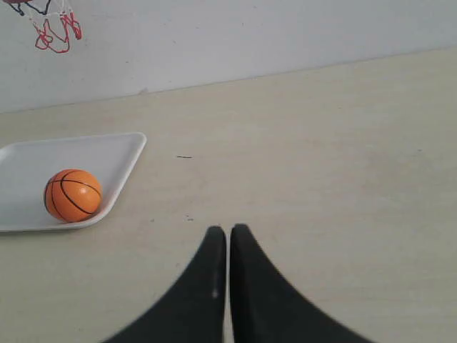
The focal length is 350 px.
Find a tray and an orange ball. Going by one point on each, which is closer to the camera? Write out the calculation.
Tray: pixel (108, 156), depth: about 51.4 cm
Orange ball: pixel (73, 193), depth: about 37.7 cm
Compare the depths: 37.7 < 51.4
Closer: orange ball
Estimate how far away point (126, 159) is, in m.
0.498
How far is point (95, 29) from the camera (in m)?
0.619
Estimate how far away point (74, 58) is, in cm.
65.1
